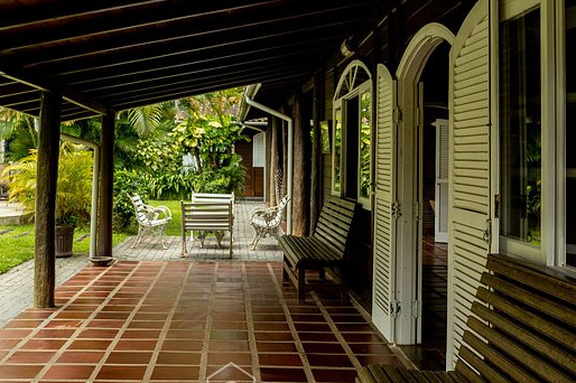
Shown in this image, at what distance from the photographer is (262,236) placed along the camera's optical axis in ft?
29.0

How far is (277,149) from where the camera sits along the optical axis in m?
13.3

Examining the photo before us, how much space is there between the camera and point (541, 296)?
2.08 meters

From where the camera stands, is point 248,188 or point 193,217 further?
point 248,188

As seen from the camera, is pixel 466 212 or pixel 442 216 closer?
pixel 466 212

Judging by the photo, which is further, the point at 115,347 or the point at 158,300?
the point at 158,300

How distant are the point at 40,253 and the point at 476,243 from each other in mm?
3826

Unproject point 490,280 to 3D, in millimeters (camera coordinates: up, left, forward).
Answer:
(-390, -884, 2480)

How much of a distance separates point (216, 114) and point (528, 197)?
15051 millimetres

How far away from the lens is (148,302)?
516cm

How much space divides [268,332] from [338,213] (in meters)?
1.82

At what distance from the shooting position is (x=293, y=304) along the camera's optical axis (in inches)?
209

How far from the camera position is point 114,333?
422cm

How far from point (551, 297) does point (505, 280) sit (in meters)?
0.38

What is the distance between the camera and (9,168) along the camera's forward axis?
9.81m

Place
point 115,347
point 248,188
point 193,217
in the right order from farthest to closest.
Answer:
point 248,188
point 193,217
point 115,347

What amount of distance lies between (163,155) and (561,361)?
12580mm

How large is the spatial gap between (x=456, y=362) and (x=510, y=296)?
17.2 inches

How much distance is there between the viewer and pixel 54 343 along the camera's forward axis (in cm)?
392

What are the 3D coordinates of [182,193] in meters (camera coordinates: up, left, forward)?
(-0.05, 3.19, 15.75)

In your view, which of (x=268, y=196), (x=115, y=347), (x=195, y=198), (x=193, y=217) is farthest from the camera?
(x=268, y=196)

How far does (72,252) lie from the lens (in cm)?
773

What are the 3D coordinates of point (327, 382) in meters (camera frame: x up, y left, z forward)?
(-1.19, -0.24, 3.43)
